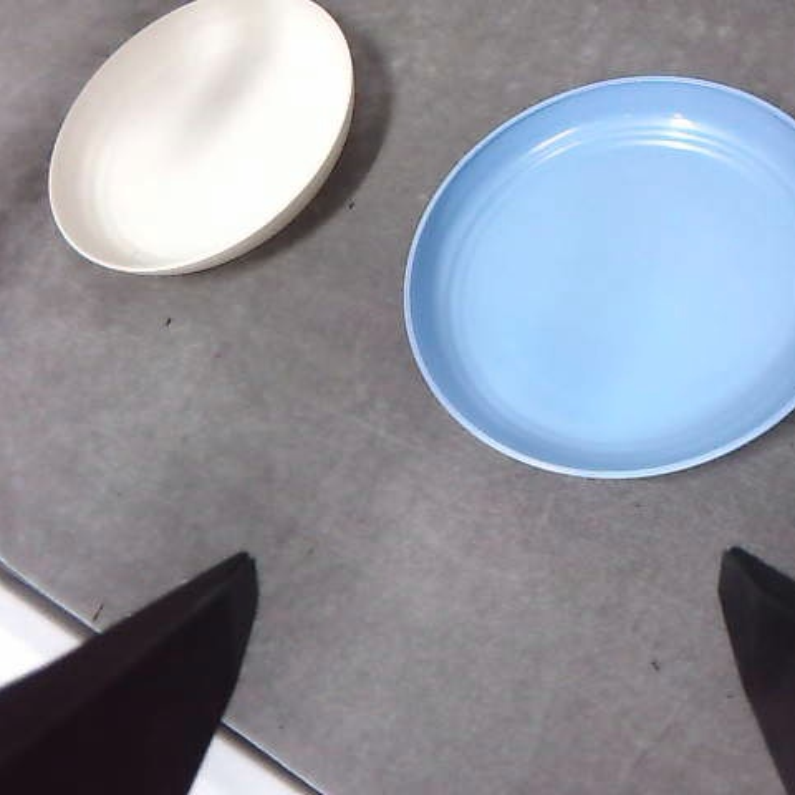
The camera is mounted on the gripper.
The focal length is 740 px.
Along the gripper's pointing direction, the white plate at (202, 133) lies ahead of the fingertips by 38.7 cm.
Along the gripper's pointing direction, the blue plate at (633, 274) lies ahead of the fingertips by 24.3 cm.
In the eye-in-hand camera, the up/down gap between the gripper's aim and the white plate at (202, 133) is 5.5 cm up.
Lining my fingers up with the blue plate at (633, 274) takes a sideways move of 6.8 cm to the right.
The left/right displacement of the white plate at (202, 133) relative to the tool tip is 17.6 cm to the left.
